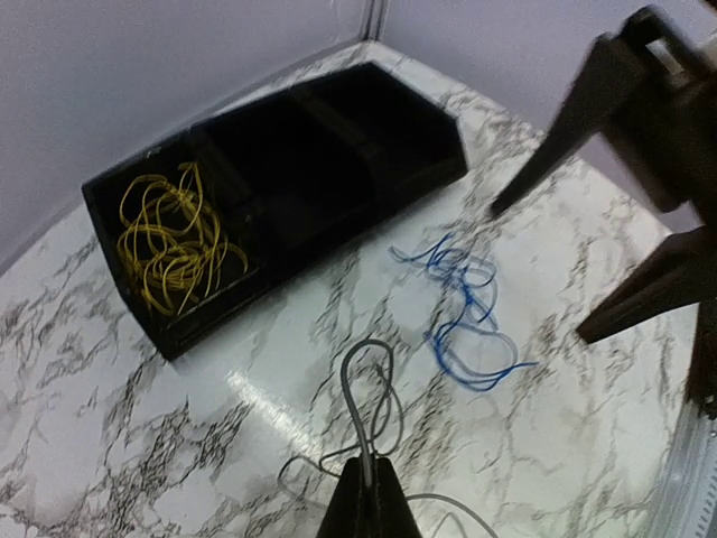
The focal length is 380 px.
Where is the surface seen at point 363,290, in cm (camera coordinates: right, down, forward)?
(-0.2, 1.3, 34.9)

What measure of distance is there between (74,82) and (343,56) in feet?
1.388

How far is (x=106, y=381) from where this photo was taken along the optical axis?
0.271 m

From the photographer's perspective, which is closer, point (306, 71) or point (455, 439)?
point (455, 439)

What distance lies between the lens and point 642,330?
368 millimetres

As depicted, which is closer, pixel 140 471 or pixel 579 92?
pixel 579 92

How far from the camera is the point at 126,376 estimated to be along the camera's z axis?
0.911 feet

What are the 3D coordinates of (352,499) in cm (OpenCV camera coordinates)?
(-0.3, 4.7, 7.0)

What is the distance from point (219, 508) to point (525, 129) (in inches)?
24.26

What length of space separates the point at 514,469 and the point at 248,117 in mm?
422

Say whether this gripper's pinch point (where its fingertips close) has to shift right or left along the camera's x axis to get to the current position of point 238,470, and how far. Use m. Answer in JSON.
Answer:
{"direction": "left", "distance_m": 0.100}

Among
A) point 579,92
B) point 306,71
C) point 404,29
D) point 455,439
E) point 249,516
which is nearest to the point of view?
point 579,92

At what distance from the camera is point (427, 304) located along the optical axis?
1.149 feet

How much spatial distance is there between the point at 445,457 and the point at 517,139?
447 mm

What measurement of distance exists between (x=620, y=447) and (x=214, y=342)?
15.90 inches

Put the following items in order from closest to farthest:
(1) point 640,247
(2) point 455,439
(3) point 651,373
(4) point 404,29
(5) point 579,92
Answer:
1. (5) point 579,92
2. (2) point 455,439
3. (3) point 651,373
4. (1) point 640,247
5. (4) point 404,29

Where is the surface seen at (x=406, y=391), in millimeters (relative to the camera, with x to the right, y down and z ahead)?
(34, 97, 307)

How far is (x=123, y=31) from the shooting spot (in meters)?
0.296

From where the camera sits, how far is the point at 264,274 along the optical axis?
0.297 metres

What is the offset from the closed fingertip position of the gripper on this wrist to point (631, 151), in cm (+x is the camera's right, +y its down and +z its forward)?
(11.4, -10.7, 3.7)

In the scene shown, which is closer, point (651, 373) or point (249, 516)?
point (249, 516)

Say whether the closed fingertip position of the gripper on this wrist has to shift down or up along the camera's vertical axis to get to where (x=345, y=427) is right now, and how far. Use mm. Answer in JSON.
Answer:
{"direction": "down", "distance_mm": 67}

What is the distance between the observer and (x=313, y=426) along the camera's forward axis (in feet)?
0.930

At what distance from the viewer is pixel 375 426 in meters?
0.289

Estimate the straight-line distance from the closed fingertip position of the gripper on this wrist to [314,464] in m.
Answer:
0.202

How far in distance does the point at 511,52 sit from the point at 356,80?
298mm

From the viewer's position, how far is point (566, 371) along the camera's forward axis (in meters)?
0.332
